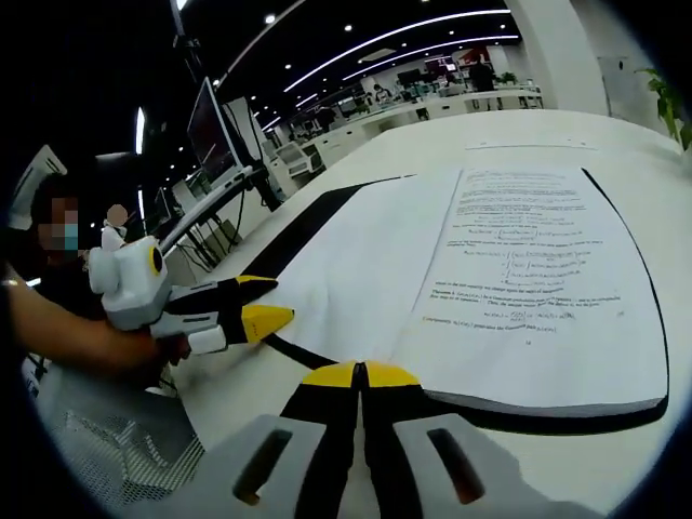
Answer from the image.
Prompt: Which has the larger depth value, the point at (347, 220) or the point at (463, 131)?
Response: the point at (463, 131)

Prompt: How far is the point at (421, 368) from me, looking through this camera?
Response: ~0.110 m

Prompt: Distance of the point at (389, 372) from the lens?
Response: ~0.094 m

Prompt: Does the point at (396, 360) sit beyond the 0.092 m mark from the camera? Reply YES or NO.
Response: YES

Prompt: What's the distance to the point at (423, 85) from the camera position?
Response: ~3.939 m

